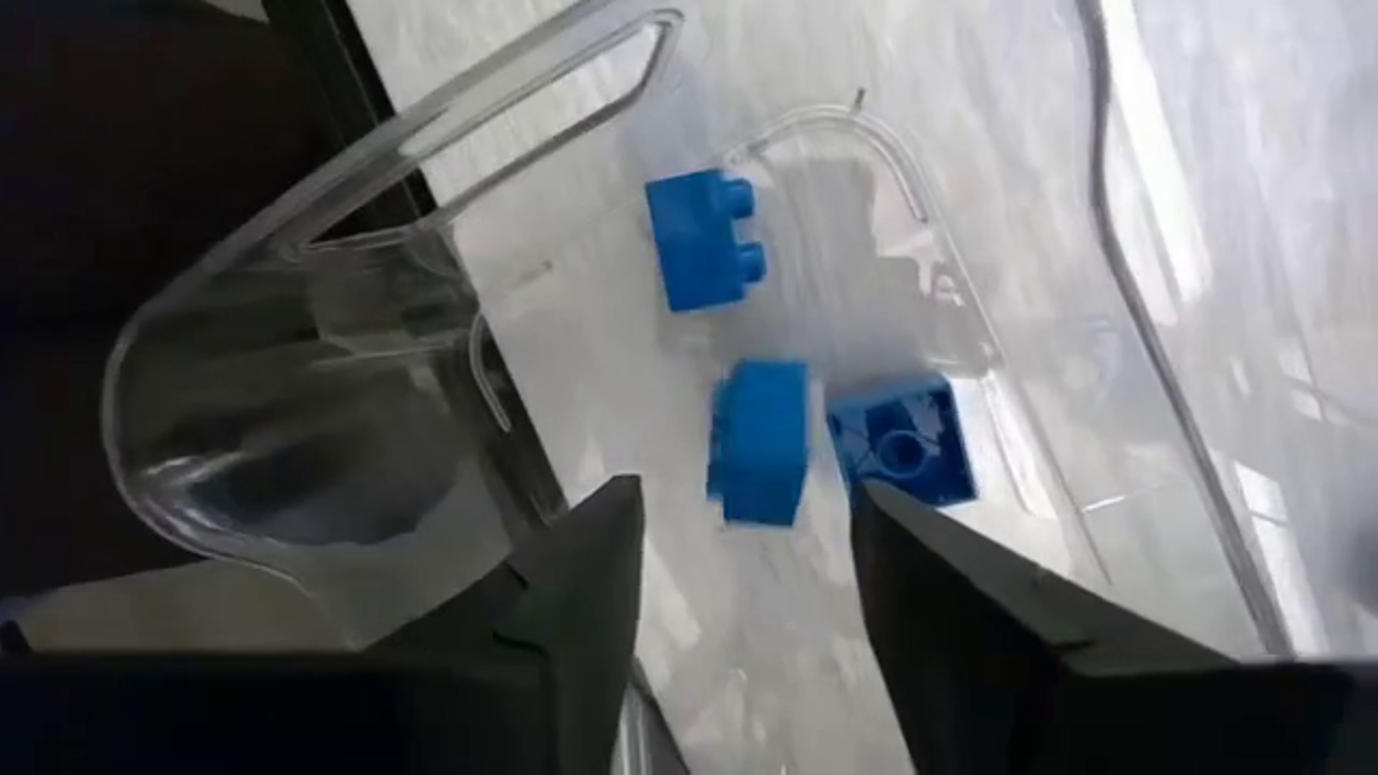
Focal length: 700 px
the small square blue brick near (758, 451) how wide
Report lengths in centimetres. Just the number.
2.4
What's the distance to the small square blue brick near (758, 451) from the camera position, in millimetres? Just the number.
171
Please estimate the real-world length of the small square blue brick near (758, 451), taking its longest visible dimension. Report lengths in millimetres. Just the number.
42
